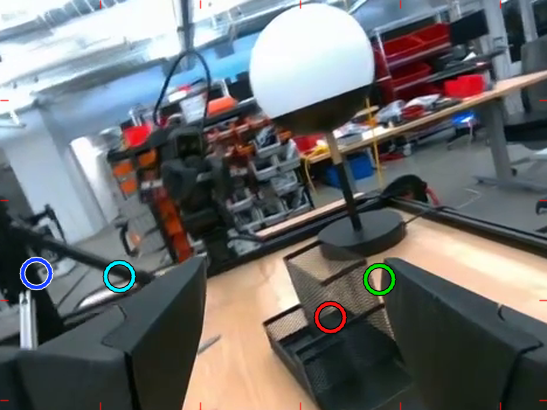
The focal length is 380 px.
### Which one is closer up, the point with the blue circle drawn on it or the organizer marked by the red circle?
the organizer marked by the red circle

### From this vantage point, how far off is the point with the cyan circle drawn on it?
0.717 meters

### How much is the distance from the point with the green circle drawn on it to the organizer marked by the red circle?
0.174 meters

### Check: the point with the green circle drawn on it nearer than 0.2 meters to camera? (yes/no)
no

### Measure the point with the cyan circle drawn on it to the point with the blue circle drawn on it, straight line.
0.151 meters

